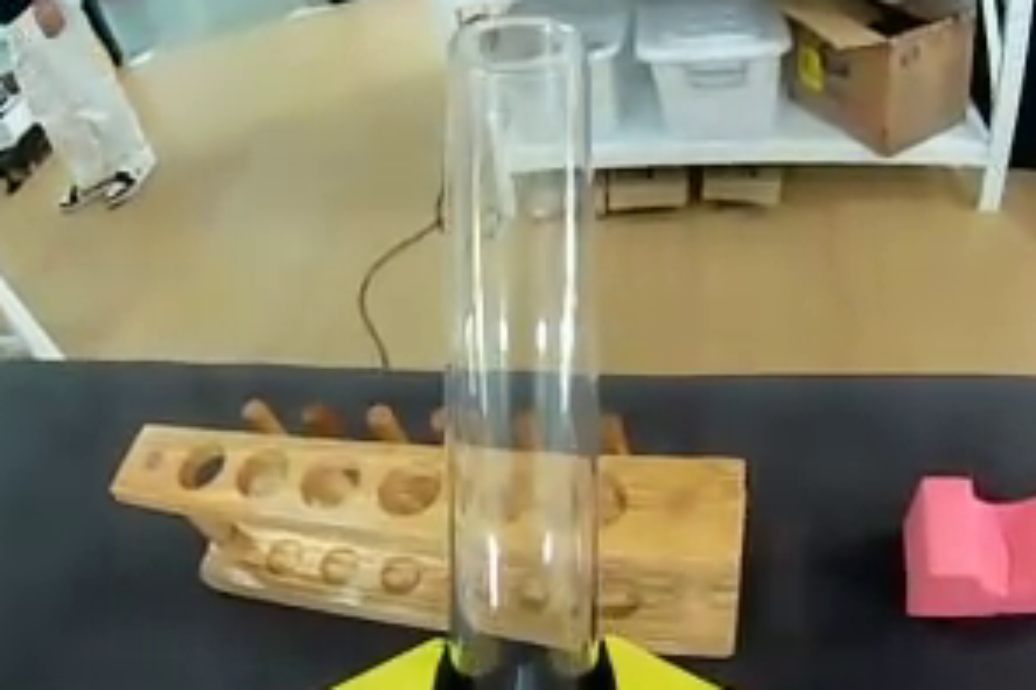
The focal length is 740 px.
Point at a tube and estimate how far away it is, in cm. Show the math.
Position in the image: (516, 148)
Edges: (453, 581), (596, 581)
Size in the image = 596 - 453 = 143 px
Actual size ≈ 2.2 cm
Distance from the camera = focal length * actual size / size in the image = 740 * 2.2 / 143 = 11.4 cm
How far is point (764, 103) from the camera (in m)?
1.374
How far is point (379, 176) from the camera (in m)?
2.035
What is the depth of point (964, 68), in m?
1.270
